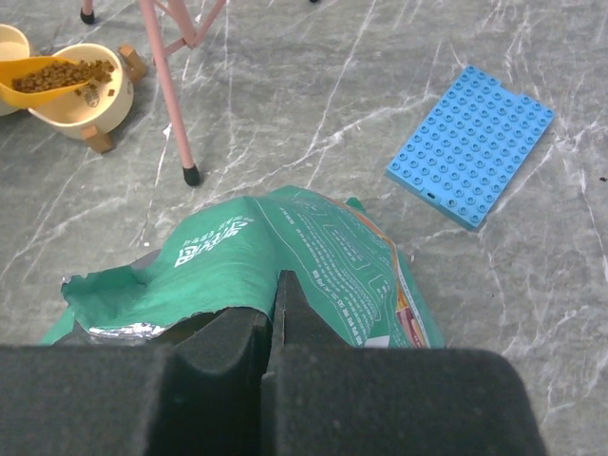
Estimate depth: the point at (438, 156).
about 513 mm
Estimate depth: the point at (148, 107).
about 578 mm
Estimate depth: the point at (503, 294).
about 480 mm
Estimate depth: the point at (118, 312).
about 128 mm
Estimate depth: the point at (185, 233).
about 167 mm
Estimate depth: the point at (40, 338).
about 489 mm
Find out if the point at (106, 204) is farther than 300 mm from the camera
yes
